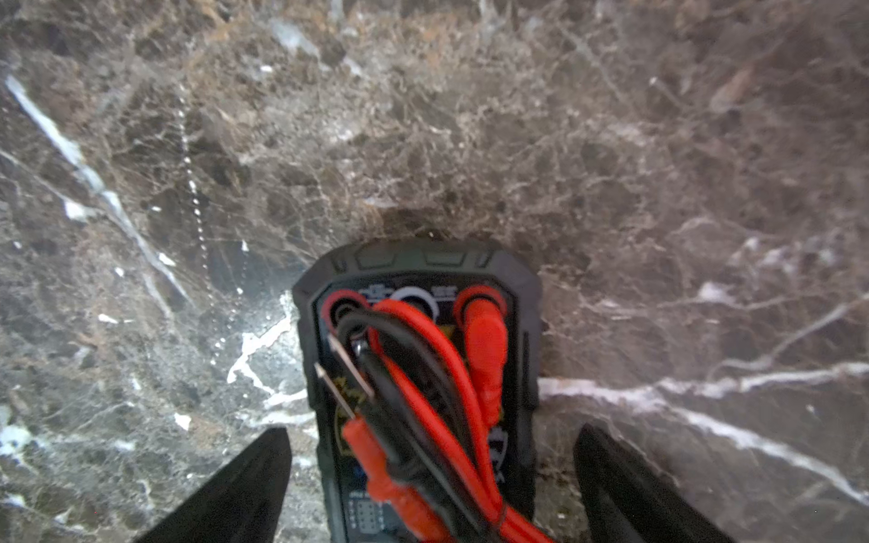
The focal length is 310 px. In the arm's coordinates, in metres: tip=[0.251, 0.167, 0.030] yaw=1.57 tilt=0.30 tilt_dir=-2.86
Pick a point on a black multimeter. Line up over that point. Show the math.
Black multimeter: pixel (421, 272)
Spot straight below the gripper: (432, 446)
Gap right in the picture ≈ -0.002 m
Gap up in the picture ≈ 0.054 m
Picture right, in the arm's axes = (cos(yaw), sin(yaw)) = (cos(1.57), sin(1.57)) = (0.001, 1.000)
Picture up, in the arm's axes = (-sin(yaw), cos(yaw)) = (-1.000, 0.001)
Move = gap right × picture right + gap up × picture up = -0.002 × (0.001, 1.000) + 0.054 × (-1.000, 0.001) = (-0.054, -0.002) m
Goal = tip + move = (0.251, 0.167) + (-0.054, -0.002) = (0.197, 0.165) m
Length of the move = √((-0.054)² + (-0.002)²) = 0.054 m
Lined up before the move (within 0.02 m)? 0.054 ≥ 0.02, so no
